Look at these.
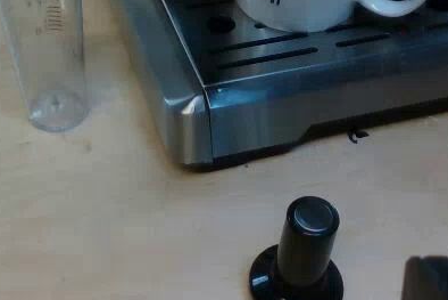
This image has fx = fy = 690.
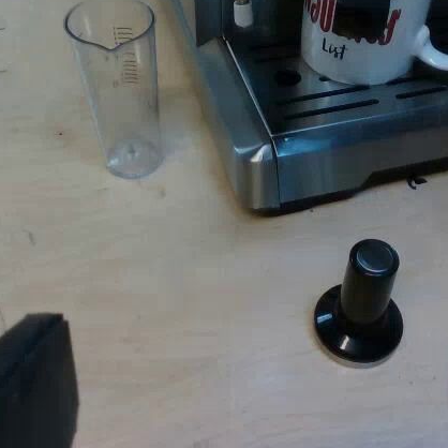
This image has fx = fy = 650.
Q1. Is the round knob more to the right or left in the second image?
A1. Right.

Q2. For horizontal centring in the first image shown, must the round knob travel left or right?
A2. Left.

